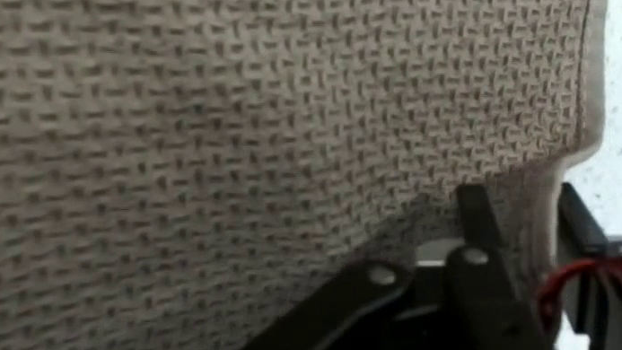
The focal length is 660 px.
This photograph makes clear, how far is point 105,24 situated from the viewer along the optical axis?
130mm

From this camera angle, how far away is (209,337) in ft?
0.536

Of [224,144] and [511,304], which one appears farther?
[224,144]

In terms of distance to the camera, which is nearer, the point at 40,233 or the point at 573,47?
the point at 40,233

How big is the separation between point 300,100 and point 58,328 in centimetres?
7.0

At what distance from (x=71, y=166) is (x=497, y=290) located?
0.086m

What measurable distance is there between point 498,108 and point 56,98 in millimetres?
108

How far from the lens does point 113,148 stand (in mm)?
139

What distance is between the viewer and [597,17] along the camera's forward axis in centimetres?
17.7

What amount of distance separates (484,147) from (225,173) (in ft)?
0.233

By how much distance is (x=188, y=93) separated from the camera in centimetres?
13.9

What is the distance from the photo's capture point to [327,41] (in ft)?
0.488

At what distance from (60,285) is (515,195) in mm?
116

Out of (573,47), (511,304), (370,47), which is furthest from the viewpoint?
(573,47)

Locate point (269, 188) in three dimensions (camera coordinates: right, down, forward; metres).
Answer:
(-0.009, 0.003, 0.155)

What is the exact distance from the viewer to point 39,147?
0.133 meters

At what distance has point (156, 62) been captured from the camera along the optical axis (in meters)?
0.135

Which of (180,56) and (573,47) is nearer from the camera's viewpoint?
(180,56)

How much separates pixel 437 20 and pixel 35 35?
8.8 centimetres

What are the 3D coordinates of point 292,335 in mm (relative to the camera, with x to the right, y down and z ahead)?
(-3, 25, 105)

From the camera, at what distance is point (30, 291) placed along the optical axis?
0.468 feet

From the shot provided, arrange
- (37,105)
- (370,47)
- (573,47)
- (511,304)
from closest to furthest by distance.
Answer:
(511,304) → (37,105) → (370,47) → (573,47)

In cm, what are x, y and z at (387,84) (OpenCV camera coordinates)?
(1.9, -2.2, 15.9)
